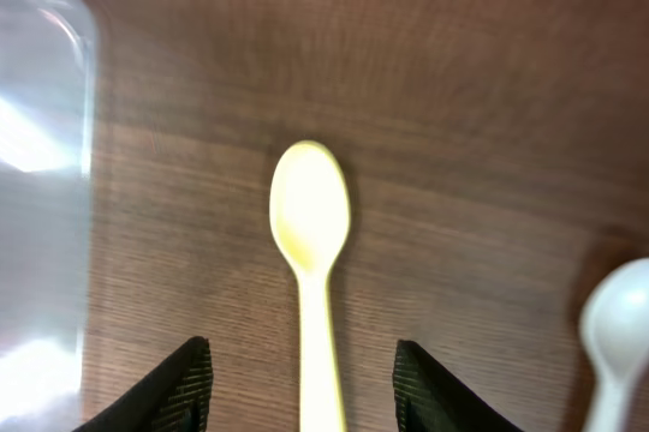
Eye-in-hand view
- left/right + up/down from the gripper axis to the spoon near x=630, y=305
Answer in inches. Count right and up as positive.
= (5.4, -1.2)
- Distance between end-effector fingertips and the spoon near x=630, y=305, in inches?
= 6.1
